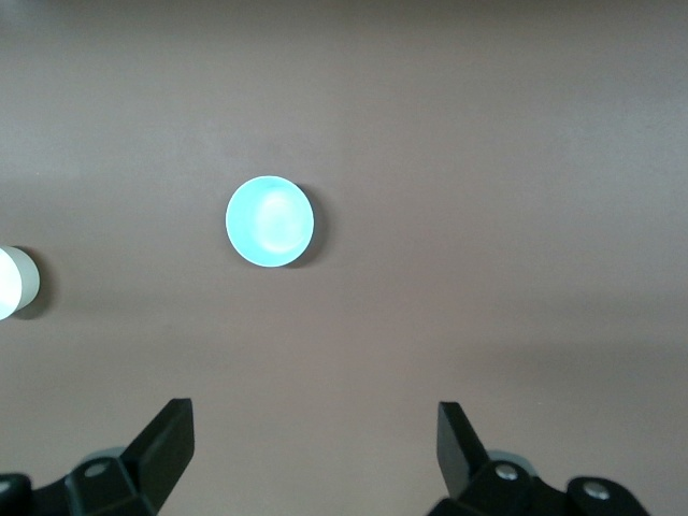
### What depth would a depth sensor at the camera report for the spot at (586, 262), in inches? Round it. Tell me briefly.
The depth at the spot at (586, 262) is 22 inches.

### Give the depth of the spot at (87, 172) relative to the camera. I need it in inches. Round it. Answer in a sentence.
Seen from the camera, the spot at (87, 172) lies at a depth of 25 inches.

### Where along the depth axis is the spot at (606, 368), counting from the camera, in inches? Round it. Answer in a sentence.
The range from the camera to the spot at (606, 368) is 22 inches.

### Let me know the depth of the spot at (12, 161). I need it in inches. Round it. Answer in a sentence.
The camera sees the spot at (12, 161) at a depth of 25 inches.

